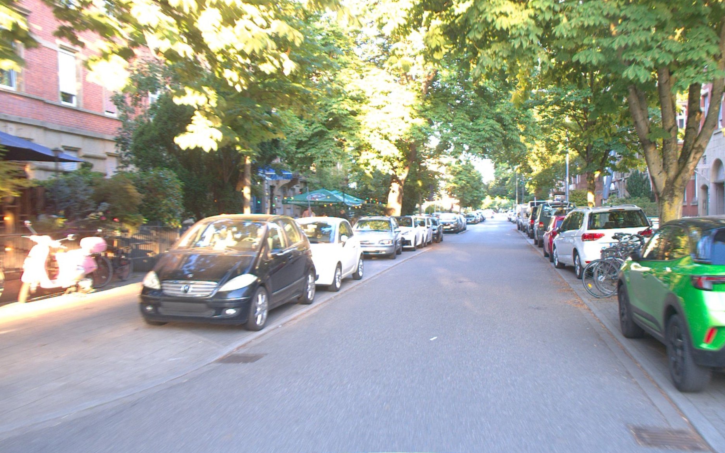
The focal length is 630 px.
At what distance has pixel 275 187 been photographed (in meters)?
44.9

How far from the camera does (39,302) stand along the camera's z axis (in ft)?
36.0

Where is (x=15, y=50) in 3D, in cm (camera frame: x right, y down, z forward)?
(-327, -159, 595)

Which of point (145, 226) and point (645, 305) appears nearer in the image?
point (645, 305)

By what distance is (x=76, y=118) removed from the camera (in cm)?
2389

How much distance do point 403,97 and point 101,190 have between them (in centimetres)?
1844

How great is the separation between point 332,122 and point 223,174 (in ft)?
40.0

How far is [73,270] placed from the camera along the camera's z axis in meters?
11.7

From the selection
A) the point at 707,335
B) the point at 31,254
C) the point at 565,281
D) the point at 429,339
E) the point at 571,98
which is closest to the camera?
the point at 707,335

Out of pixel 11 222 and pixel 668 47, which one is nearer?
pixel 668 47

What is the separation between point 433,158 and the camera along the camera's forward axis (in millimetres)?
47483

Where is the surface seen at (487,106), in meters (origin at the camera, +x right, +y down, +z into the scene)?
(6.39, -5.83, 32.12)

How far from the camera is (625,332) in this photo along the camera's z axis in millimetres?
8234

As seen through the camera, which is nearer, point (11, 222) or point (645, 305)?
point (645, 305)

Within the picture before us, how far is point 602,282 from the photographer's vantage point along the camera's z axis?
1226 cm

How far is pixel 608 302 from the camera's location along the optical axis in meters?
10.6

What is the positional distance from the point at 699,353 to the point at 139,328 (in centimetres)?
682

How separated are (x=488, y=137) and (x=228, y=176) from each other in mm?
17199

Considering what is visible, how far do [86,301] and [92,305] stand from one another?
1.92ft

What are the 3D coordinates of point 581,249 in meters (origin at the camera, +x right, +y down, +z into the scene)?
(5.20, 0.53, 14.94)

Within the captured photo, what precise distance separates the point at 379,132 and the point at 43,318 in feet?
67.5

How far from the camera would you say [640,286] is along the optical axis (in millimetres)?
7709

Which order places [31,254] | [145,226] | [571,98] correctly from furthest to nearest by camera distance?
1. [571,98]
2. [145,226]
3. [31,254]
